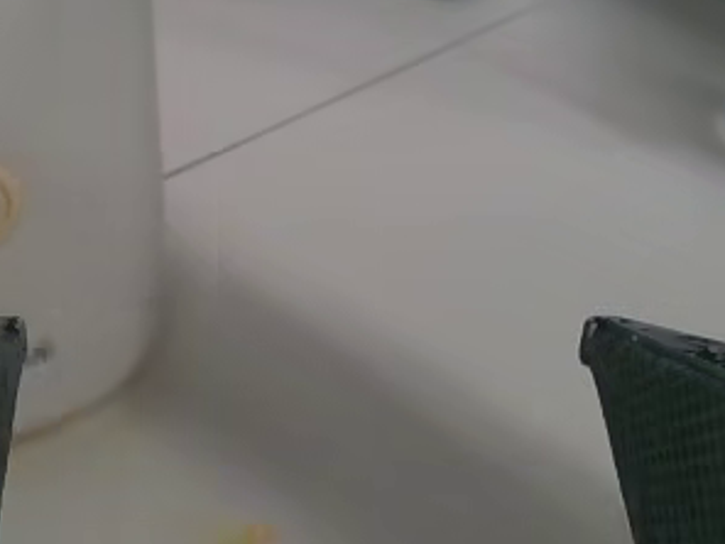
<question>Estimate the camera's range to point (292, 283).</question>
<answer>That's 34.2cm.</answer>
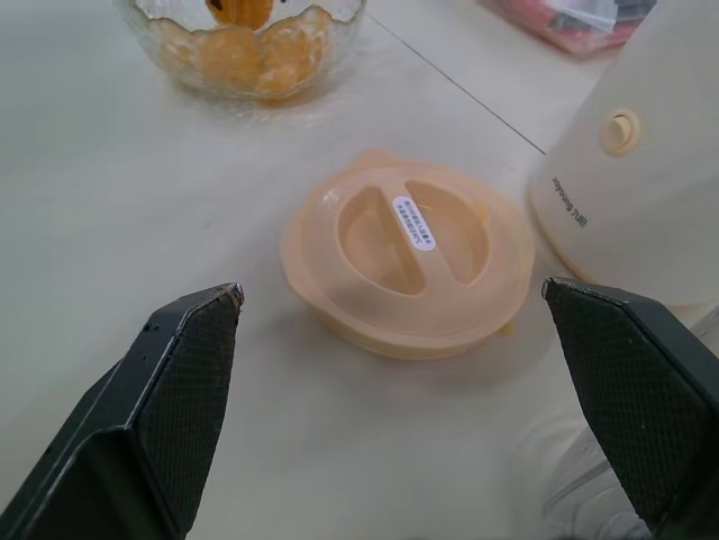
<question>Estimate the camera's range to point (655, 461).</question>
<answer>That's 6.5cm.</answer>
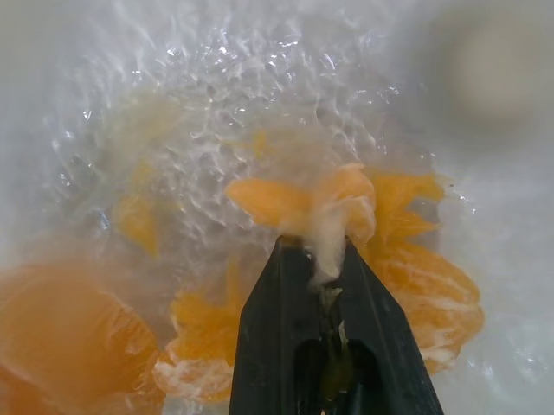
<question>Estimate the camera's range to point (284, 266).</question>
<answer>That's 7.7cm.</answer>
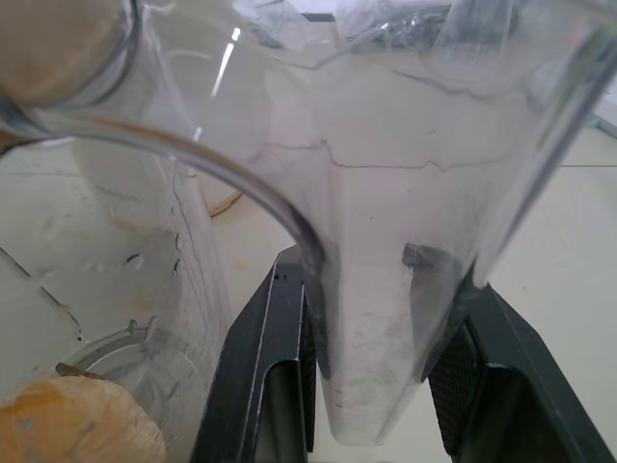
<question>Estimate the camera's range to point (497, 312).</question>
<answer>That's 7.0cm.</answer>
